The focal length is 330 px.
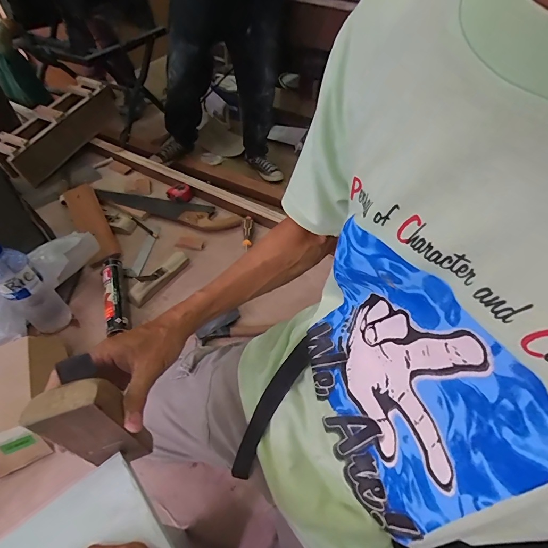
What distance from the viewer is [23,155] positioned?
1029mm

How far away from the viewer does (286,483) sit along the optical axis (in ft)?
1.17

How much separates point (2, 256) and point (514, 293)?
0.78 metres

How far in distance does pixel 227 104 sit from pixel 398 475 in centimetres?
207.7

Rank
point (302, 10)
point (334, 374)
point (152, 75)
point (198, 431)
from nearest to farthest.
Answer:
point (334, 374) → point (198, 431) → point (302, 10) → point (152, 75)

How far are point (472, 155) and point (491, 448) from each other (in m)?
0.15

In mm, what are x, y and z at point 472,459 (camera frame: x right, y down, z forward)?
(109, 102, 183)

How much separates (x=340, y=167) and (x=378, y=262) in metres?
0.12

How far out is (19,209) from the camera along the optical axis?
89.5 cm

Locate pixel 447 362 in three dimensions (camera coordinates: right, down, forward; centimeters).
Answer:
(10.5, 5.3, 20.2)

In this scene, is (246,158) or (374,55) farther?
(246,158)

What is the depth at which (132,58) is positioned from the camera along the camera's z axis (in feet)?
4.89

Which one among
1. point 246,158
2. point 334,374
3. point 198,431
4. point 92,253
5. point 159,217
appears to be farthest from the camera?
point 246,158

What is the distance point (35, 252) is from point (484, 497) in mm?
872

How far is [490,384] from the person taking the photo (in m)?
0.18

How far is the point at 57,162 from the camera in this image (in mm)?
1135

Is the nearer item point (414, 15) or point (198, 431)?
point (414, 15)

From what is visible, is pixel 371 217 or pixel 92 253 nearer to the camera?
pixel 371 217

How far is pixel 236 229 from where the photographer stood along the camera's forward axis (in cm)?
104.0

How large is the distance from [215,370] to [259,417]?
10.7 centimetres

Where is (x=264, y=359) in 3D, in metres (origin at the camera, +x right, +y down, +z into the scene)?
(-0.014, 0.118, 0.459)

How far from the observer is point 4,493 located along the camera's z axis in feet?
1.96

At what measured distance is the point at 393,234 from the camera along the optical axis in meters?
0.21
